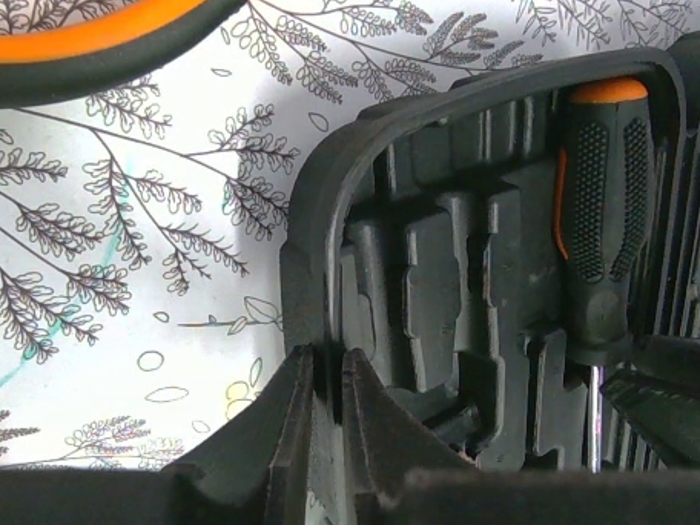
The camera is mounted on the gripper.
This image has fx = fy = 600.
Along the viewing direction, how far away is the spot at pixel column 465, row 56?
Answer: approximately 17.9 centimetres
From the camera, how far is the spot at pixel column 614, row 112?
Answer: approximately 18.0 centimetres
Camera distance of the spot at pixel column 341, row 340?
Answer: approximately 13.6 centimetres
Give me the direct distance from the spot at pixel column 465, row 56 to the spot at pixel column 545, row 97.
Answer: approximately 2.8 centimetres
